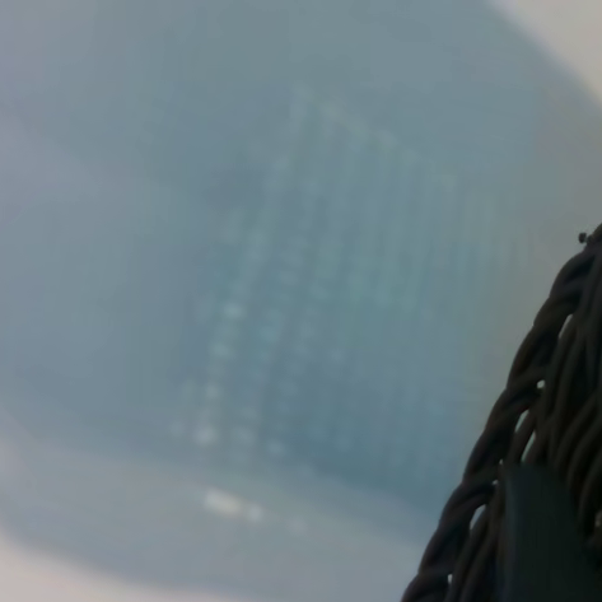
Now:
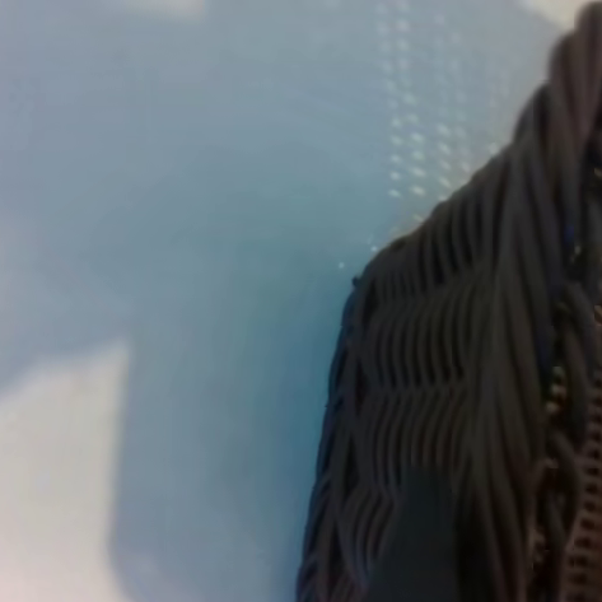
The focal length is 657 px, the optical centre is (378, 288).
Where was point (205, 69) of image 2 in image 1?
out of view
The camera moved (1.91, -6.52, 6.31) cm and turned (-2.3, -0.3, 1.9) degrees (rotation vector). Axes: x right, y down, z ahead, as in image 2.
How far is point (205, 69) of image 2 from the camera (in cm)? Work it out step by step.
In image 1: out of view, so can't triangulate
Depth by eye ~ 18.6 cm
